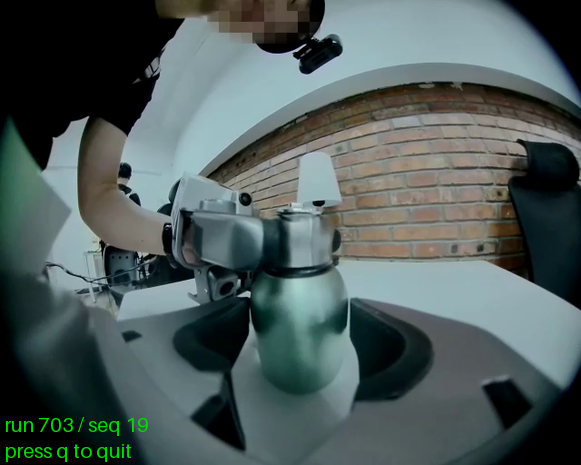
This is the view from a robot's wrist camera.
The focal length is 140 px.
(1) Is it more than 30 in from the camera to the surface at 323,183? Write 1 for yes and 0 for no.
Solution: 0
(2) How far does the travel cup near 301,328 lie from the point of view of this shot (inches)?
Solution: approx. 3 in
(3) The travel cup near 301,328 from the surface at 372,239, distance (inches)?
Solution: approx. 19 in
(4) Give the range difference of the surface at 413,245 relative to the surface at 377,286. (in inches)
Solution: approx. 4 in
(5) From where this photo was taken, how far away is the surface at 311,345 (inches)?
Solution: approx. 3 in
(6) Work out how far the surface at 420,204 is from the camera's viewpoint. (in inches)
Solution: approx. 14 in
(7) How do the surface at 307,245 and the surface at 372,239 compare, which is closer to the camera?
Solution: the surface at 307,245
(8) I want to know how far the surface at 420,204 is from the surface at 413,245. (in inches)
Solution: approx. 6 in
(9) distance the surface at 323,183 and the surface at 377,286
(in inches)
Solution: approx. 13 in
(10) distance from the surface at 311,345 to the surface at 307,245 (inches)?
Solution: approx. 2 in
